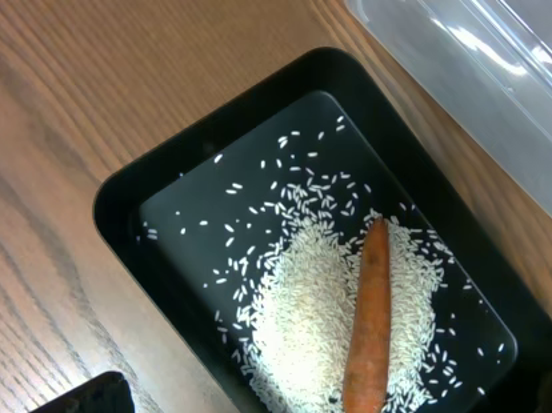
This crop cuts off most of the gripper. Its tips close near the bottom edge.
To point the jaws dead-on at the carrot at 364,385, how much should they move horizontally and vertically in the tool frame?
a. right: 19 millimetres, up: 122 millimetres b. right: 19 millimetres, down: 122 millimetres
b
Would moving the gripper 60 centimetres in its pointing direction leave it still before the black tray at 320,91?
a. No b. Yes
a
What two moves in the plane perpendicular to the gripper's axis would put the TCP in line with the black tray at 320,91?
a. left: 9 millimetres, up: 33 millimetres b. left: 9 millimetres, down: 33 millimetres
a
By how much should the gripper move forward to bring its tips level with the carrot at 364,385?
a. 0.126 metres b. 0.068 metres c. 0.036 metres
a
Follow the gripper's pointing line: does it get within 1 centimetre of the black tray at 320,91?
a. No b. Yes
a
